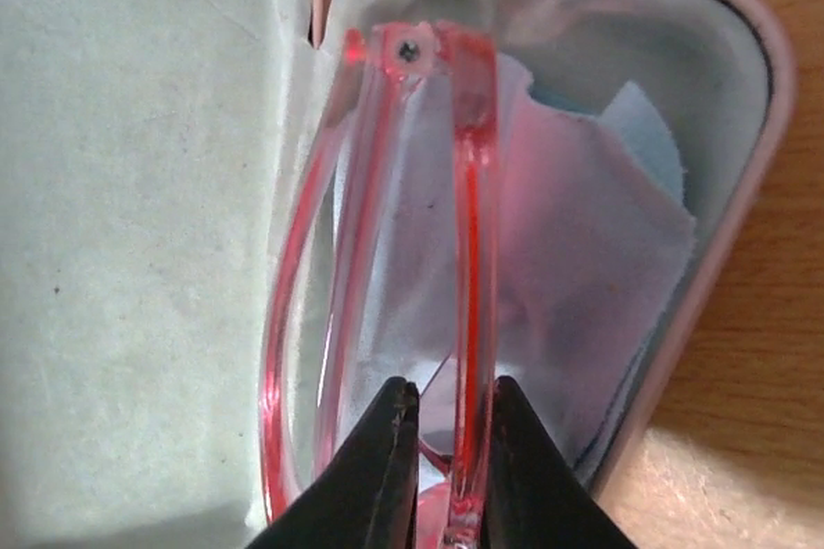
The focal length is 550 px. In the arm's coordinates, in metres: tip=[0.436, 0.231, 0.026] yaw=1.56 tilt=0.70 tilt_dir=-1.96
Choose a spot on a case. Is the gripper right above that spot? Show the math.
Case: at (171, 49)
Spot straight below the gripper: (451, 398)
Offset right in the picture ≈ -0.057 m
Offset up in the picture ≈ 0.061 m
Picture right, in the arm's axes = (cos(yaw), sin(yaw)) = (cos(1.56), sin(1.56)) = (0.011, 1.000)
Picture up, in the arm's axes = (-sin(yaw), cos(yaw)) = (-1.000, 0.011)
Move = offset right × picture right + offset up × picture up = -0.057 × (0.011, 1.000) + 0.061 × (-1.000, 0.011) = (-0.062, -0.056) m
Goal = tip + move = (0.436, 0.231) + (-0.062, -0.056) = (0.374, 0.175) m
Distance to move = √((-0.062)² + (-0.056)²) = 0.084 m
Lined up (within 0.02 m)? 0.084 ≥ 0.02, so no
